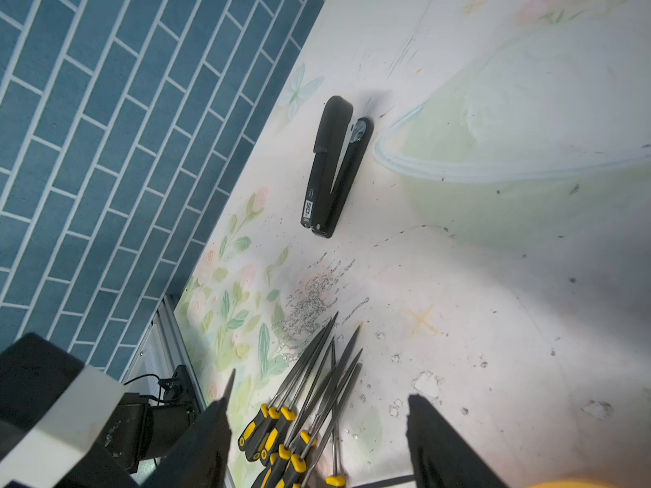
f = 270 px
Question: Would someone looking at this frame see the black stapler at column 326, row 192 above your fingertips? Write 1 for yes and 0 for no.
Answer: 1

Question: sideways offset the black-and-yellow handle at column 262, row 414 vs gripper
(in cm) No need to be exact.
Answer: 6 cm left

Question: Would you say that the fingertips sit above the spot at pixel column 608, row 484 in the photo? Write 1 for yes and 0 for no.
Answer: 1

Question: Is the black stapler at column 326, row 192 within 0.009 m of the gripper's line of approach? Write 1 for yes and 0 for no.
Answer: 0

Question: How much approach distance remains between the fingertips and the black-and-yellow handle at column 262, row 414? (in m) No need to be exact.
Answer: around 0.15 m

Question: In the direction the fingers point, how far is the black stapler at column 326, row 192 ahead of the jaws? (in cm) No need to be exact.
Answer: around 26 cm

